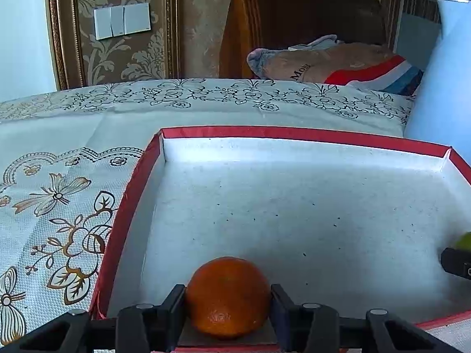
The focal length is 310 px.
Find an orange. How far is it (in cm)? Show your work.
Position in the image: (227, 294)
Endpoints: (188, 307), (269, 287)
Apparent size = sqrt((269 - 188)^2 + (307 - 287)^2) = 83 px
Real size: about 3.8 cm
Depth = focal length * real size / apparent size = 310 * 3.8 / 83 = 14.2 cm
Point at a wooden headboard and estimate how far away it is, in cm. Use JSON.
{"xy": [282, 6], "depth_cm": 103.0}
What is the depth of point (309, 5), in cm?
116.8
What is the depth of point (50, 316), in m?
0.160
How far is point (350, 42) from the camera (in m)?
1.555
